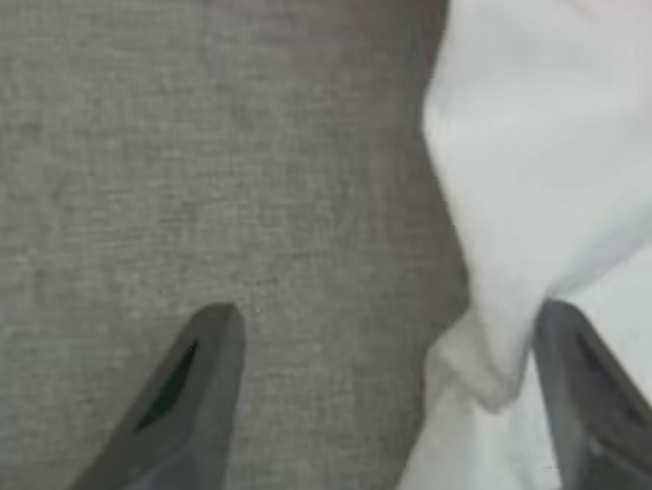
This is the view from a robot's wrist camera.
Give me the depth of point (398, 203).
I'd estimate 126 millimeters.
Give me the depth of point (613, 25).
I'd estimate 122 millimeters.
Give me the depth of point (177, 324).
I'd estimate 114 millimeters.
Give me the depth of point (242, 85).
I'd estimate 122 millimeters.
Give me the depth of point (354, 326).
I'd estimate 121 millimeters.
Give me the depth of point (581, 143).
I'd estimate 113 millimeters.
